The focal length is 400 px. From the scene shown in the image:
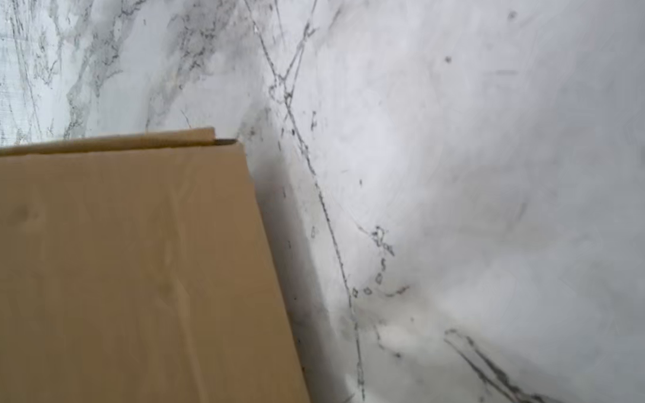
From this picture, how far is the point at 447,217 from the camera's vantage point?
8.6 cm

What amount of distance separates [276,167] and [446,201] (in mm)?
63

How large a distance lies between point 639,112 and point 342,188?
67mm

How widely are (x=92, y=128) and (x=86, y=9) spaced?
6.7 centimetres

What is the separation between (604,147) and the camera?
6.4cm

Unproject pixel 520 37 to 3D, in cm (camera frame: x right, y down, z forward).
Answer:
(3.7, -2.8, 7.4)

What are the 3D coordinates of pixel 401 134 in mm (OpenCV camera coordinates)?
(19, -14, 95)

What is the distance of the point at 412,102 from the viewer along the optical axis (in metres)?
0.09

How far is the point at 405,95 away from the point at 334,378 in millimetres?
77

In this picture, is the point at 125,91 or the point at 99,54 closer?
the point at 125,91

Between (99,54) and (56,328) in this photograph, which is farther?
(99,54)

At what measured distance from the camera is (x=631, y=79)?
0.201 ft

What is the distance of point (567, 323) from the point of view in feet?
0.22

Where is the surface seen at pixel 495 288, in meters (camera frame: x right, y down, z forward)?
(0.036, 0.017, 0.078)

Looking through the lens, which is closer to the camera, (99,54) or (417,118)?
(417,118)

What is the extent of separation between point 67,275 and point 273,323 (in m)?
0.05

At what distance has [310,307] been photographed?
0.12 metres

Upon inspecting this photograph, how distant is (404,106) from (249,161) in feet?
0.22

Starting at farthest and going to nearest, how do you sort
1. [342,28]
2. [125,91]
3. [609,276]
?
[125,91] > [342,28] > [609,276]

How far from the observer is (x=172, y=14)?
0.597 ft

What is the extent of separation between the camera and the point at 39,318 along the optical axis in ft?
0.29

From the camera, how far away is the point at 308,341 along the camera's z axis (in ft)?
0.41

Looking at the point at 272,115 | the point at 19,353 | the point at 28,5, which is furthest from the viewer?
the point at 28,5
